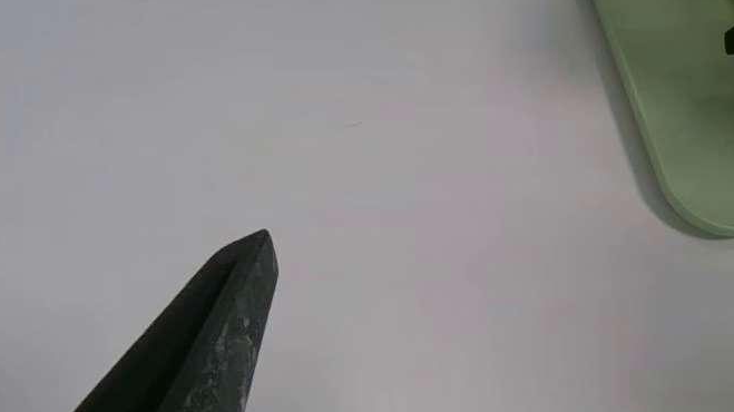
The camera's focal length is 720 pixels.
Q1. Would you say point (684, 33) is behind point (365, 288), depth-wise, from the camera's view? Return a boolean.
A1. true

Q2. Would you say point (563, 72) is behind point (71, 288), depth-wise, from the camera's view? Return a boolean.
A2. true

Q3. Guess how far point (139, 237) is from the lens. I need it in m. Roughly is fine.
A3. 0.34 m

Q4. Work out how far point (204, 60) is from point (563, 72). I need it in m. Roughly is fine.
A4. 0.19 m

Q5. Depth estimate for point (59, 186), please. I need it in m. Roughly is fine.
A5. 0.36 m

